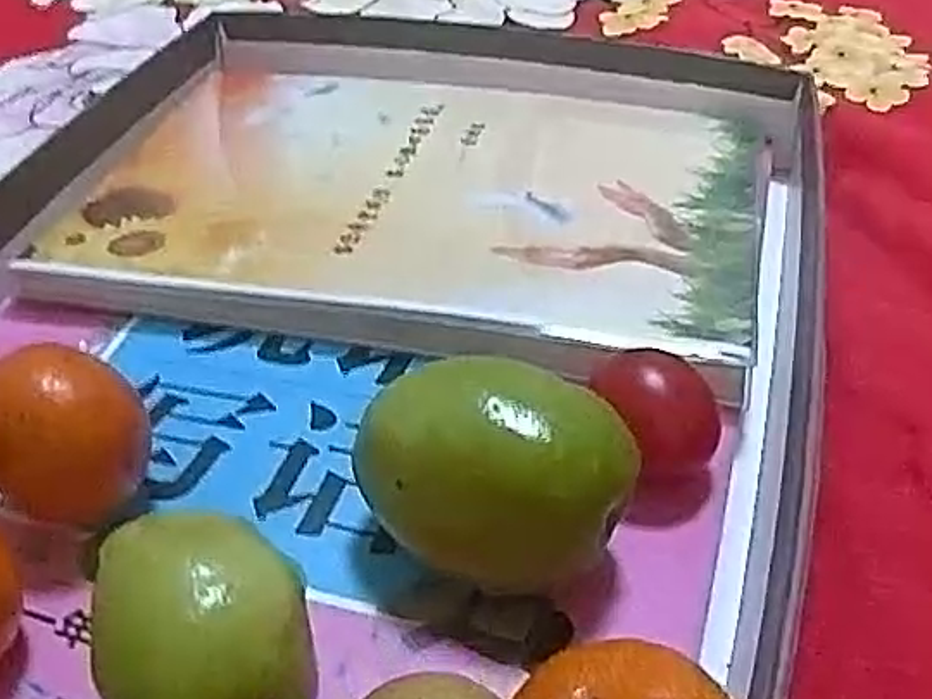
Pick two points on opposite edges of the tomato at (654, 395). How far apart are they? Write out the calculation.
Physical size ~ 3.0 cm
Edge pixels: (628, 352), (700, 470)
Size in the image = sqrt((700 - 628)**2 + (470 - 352)**2) = 138 px
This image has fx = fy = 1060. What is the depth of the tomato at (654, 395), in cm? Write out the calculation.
Distance = focal length * physical size / size in the image = 1060 * 3.0 / 138 = 23.0 cm
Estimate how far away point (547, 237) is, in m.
0.29
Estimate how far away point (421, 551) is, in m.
0.20
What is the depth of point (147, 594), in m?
0.17
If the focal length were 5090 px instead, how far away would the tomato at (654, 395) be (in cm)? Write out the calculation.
Distance = focal length * physical size / size in the image = 5090 * 3.0 / 138 = 110.7 cm
